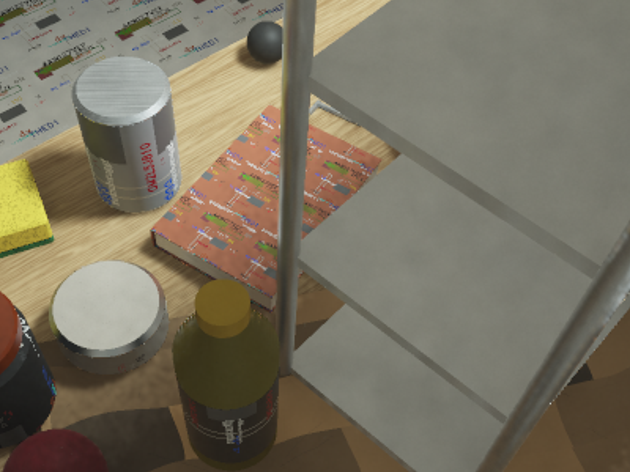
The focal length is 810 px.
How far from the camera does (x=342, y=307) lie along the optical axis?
622 mm

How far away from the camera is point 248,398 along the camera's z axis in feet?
1.517

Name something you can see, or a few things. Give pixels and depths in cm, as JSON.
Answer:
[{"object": "can", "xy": [109, 317], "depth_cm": 57.6}]

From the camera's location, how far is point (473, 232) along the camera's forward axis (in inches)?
19.54

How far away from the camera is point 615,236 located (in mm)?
321

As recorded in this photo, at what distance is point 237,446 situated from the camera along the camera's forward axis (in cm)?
51.2

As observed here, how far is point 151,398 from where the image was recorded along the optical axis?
22.69 inches

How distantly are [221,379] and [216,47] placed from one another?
139.6cm

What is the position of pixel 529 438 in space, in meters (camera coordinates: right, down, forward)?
(0.154, 0.146, 0.574)

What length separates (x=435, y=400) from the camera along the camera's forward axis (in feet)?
1.898

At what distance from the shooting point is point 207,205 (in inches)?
25.94

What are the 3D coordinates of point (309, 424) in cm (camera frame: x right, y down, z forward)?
(-0.4, 13.6, 57.1)
